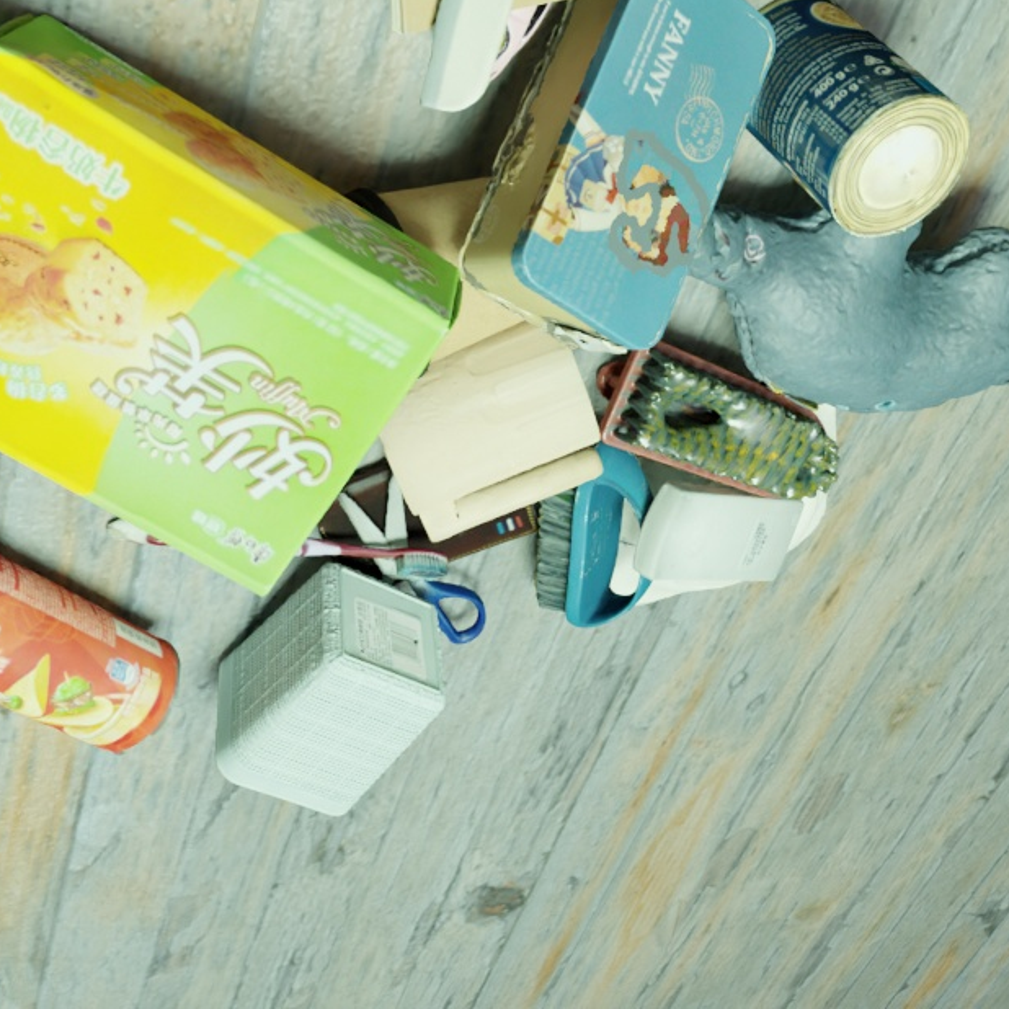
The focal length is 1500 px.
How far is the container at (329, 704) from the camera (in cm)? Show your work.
Edges: (329, 562), (329, 816)
True size across the line of sight ~ 14.3 cm
Apparent size = 816 - 562 = 254 px
Depth = focal length * true size / apparent size = 1500 * 14.3 / 254 = 84.4 cm
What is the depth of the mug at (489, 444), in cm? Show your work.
Edges: (391, 468), (586, 387)
True size across the line of sight ~ 11.0 cm
Apparent size = sqrt((586 - 391)**2 + (468 - 387)**2) = 211 px
Depth = focal length * true size / apparent size = 1500 * 11.0 / 211 = 78.2 cm
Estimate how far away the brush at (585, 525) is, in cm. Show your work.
Edges: (600, 444), (597, 625)
True size across the line of sight ~ 10.6 cm
Apparent size = sqrt((600 - 597)**2 + (625 - 444)**2) = 181 px
Depth = focal length * true size / apparent size = 1500 * 10.6 / 181 = 87.8 cm
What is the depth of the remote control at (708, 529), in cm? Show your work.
Edges: (640, 531), (790, 549)
True size across the line of sight ~ 8.8 cm
Apparent size = sqrt((790 - 640)**2 + (549 - 531)**2) = 151 px
Depth = focal length * true size / apparent size = 1500 * 8.8 / 151 = 87.4 cm
